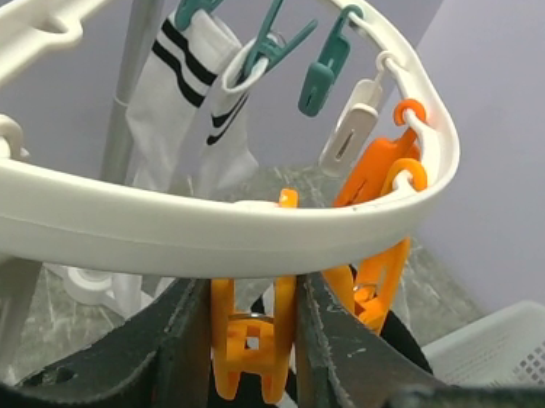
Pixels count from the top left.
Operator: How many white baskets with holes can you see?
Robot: I can see one white basket with holes.
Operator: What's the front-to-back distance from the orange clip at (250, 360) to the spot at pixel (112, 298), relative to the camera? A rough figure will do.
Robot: Just about 47cm.
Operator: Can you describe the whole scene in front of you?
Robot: A curved white drying rack with green, white and orange clips fills the upper part of the view, and white striped socks hang from it. My dark gripper reaches in from the bottom around an orange clip. Behind are a grey marbled floor, pale walls and part of a white plastic basket on the right.
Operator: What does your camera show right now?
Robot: My gripper is at an orange clip on a white plastic hanging rack, which also holds other clips and white socks with black stripes.
